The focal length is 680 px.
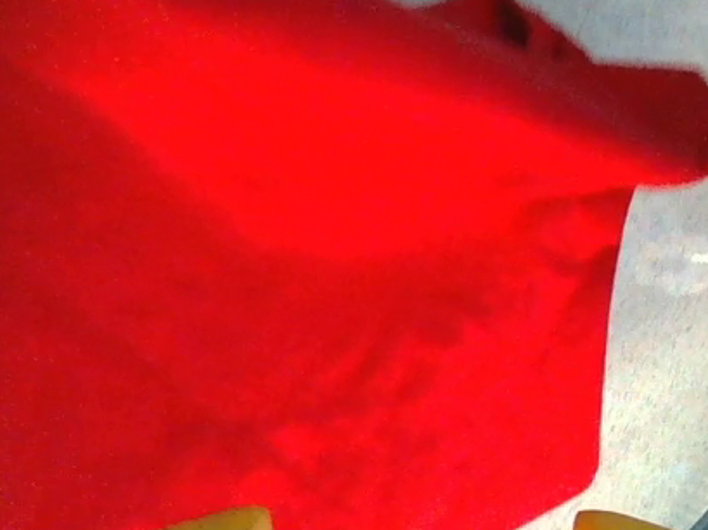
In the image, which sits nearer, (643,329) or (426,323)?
(426,323)

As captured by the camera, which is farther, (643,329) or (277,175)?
(643,329)

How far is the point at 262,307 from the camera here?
0.184 m

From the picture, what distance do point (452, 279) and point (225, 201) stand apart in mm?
91

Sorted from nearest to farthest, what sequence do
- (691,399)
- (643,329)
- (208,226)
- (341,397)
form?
1. (208,226)
2. (341,397)
3. (643,329)
4. (691,399)

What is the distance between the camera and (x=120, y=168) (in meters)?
0.157

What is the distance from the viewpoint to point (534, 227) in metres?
0.250

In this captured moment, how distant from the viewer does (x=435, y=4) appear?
0.814 feet

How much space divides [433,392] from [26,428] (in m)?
0.129

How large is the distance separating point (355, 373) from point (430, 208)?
57mm

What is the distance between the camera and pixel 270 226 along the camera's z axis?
0.601 ft

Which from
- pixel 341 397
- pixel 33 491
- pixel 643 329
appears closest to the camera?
pixel 33 491

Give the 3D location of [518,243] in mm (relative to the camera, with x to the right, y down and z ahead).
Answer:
(62, -8, 249)

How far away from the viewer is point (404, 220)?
0.212 m

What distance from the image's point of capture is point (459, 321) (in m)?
0.235

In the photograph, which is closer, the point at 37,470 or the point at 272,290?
the point at 37,470

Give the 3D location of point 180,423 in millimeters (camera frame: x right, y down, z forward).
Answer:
(-43, 40, 171)

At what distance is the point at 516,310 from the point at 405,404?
6.3cm

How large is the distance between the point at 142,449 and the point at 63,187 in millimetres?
63

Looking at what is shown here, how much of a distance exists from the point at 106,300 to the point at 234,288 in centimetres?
3.3

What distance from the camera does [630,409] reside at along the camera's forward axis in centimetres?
41.8

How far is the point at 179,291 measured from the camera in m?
0.169

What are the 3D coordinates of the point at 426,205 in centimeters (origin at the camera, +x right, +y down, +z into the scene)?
(2.3, -1.9, 21.4)
